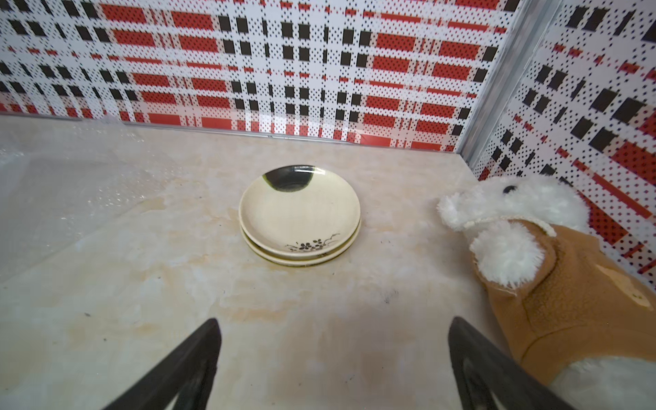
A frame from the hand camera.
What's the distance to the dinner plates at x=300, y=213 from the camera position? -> 32.0 cm
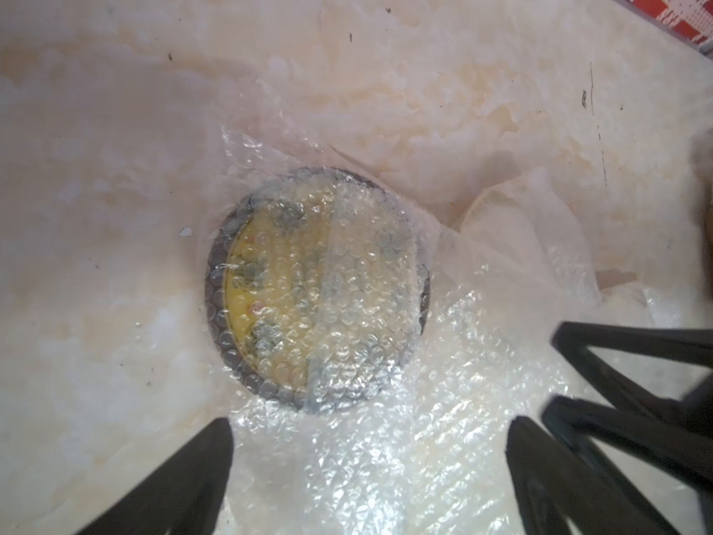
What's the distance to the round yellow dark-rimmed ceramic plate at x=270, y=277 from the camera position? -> 20.3 cm
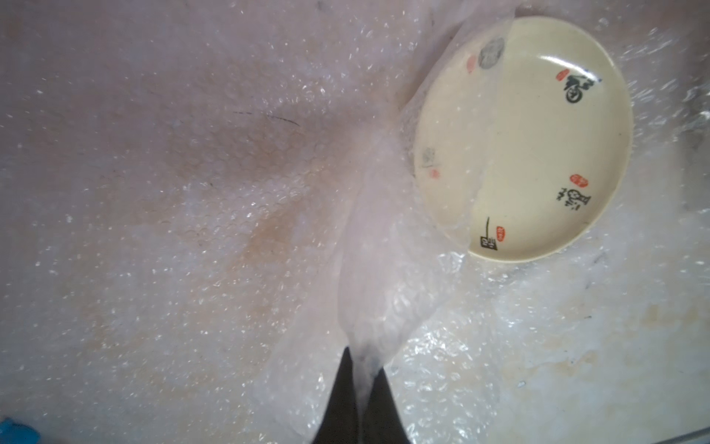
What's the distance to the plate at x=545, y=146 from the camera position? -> 18.5 cm
